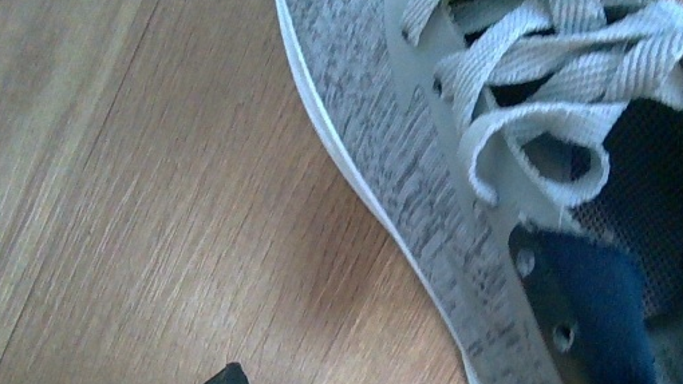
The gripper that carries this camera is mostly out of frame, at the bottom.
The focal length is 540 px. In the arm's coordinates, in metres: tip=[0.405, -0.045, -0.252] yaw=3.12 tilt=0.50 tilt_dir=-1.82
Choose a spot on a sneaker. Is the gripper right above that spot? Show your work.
Sneaker: pixel (535, 117)
Spot straight below the gripper: (404, 320)
Error right in the picture ≈ 0.009 m
Error up in the picture ≈ 0.048 m
Picture right, in the arm's axes = (cos(yaw), sin(yaw)) = (cos(3.12), sin(3.12)) = (-1.000, 0.022)
Picture up, in the arm's axes = (-sin(yaw), cos(yaw)) = (-0.022, -1.000)
Move = error right * picture right + error up * picture up = 0.009 * (-1.000, 0.022) + 0.048 * (-0.022, -1.000) = (-0.010, -0.048) m
New position = tip + move = (0.405, -0.045) + (-0.010, -0.048) = (0.395, -0.093) m
Distance to move = sqrt((-0.010)^2 + (-0.048)^2) = 0.049 m
Lined up (within 0.02 m)? 0.049 >= 0.02, so no
